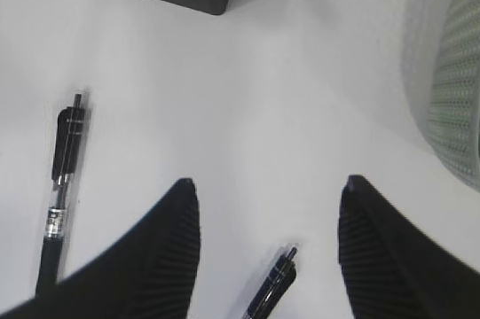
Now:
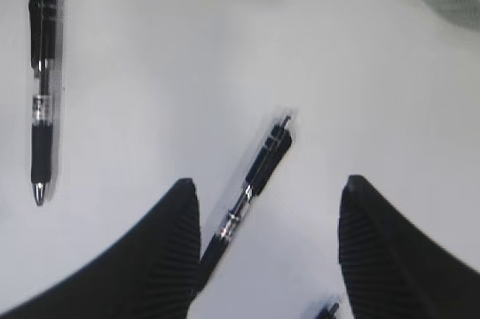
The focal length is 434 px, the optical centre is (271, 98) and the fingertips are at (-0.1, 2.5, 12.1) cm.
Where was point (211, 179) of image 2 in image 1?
[212, 308]
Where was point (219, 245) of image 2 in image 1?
out of view
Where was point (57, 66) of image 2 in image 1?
[76, 179]
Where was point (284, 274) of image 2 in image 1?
out of view
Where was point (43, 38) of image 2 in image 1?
[67, 152]
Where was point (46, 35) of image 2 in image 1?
[70, 149]
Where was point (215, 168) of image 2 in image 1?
[217, 296]
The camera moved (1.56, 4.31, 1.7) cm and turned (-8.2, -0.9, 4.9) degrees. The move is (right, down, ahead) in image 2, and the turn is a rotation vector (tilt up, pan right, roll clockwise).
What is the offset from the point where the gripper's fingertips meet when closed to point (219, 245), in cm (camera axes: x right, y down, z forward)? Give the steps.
In image 1: out of view, so can't triangulate
Depth by eye ≈ 28.4 cm
Right of the camera = (x − centre x) × depth ÷ focal length = (219 − 271) × 28.4 ÷ 434 = -3.4 cm
Down from the camera = (y − centre y) × depth ÷ focal length = (245 − 98) × 28.4 ÷ 434 = 9.6 cm
Offset = (right, down, depth) − fingertips = (-3.4, 9.6, 28.4) − (-0.1, 2.5, 12.1) = (-3.3, 7.1, 16.3) cm
Between the fingers? no
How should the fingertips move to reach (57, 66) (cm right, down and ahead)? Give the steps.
In image 1: (76, 179)
Lens distortion: small
With the camera's turn undone = (76, 179) rotated by (8.2, 0.9, -4.9) degrees = (92, 131)
Shift in y = 131 − 66 = 65 px
Pixels from centre = 131 − 98 = 33 px
Depth = (focal length × move down − pixels from centre × move ahead) ÷ shift = (434 × 4.31 − 33 × 1.7) ÷ 65 = (1870.54 − 56.1) ÷ 65 = 1814.44 ÷ 65 = 27.9 cm
Right of the camera = (x − centre x) × depth ÷ focal length = (57 − 271) × 27.9 ÷ 434 = -13.8 cm
Down from the camera = (y − centre y) × depth ÷ focal length = (66 − 98) × 27.9 ÷ 434 = -2.1 cm
Offset = (right, down, depth) − fingertips = (-13.8, -2.1, 27.9) − (-0.1, 2.5, 12.1) = (-13.7, -4.6, 15.8) cm
Between the fingers? no
